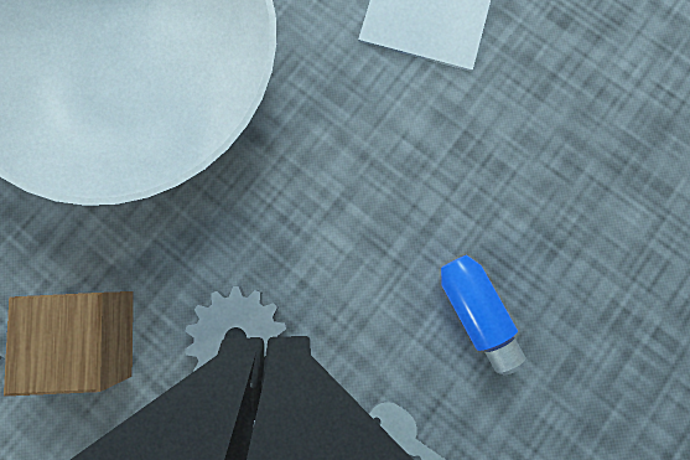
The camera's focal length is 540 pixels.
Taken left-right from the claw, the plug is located 8.5 centimeters to the right.
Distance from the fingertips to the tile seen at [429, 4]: 22.1 centimeters.
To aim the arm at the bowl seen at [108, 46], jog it 9.3 centimeters to the left and 7.5 centimeters up.
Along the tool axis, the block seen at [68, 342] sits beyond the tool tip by 9.8 centimeters.
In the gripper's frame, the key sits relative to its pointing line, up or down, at 9.8 centimeters down.
